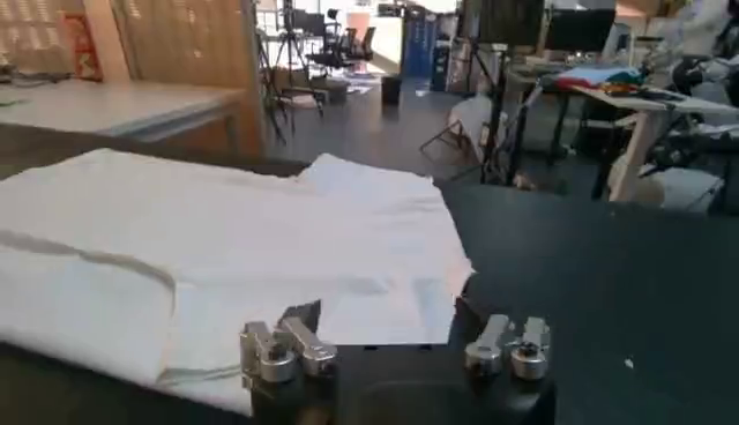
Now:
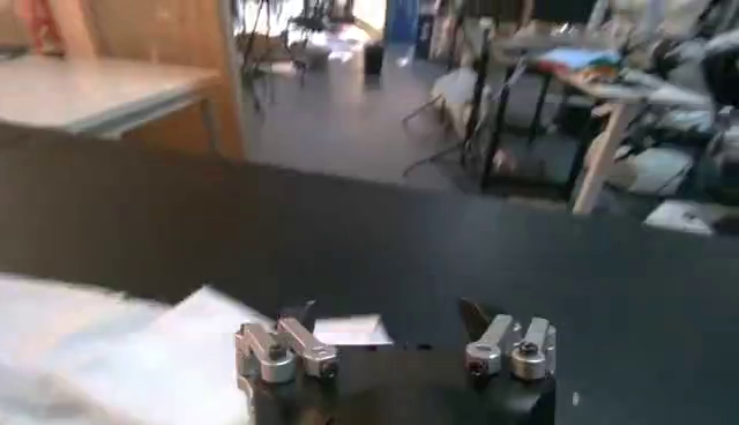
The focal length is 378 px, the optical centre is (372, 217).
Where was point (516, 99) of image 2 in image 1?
[534, 125]
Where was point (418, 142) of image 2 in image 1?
[437, 167]
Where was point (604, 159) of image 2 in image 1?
[630, 174]
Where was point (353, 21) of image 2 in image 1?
[370, 58]
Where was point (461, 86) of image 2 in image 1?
[478, 110]
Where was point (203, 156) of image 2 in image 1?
[230, 153]
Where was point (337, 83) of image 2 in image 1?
[356, 113]
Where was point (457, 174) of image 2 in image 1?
hidden
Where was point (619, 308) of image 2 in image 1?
[673, 283]
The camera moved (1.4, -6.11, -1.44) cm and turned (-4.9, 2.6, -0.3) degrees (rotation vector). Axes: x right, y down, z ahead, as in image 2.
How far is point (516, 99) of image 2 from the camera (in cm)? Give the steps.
Match in image 1: (534, 125)
Lens distortion: small
Corrected for the turn = (534, 125) rotated by (4.9, -2.6, 0.3) degrees = (518, 93)
Shift in y = 93 - 99 = -6 px, too small to triangulate
Depth by eye ~ 392.9 cm
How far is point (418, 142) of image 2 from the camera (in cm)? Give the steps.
Match in image 1: (437, 167)
Lens distortion: small
Corrected for the turn = (437, 167) rotated by (4.9, -2.6, 0.3) degrees = (421, 134)
Shift in y = 134 - 142 = -8 px, too small to triangulate
Depth by eye ~ 302.7 cm
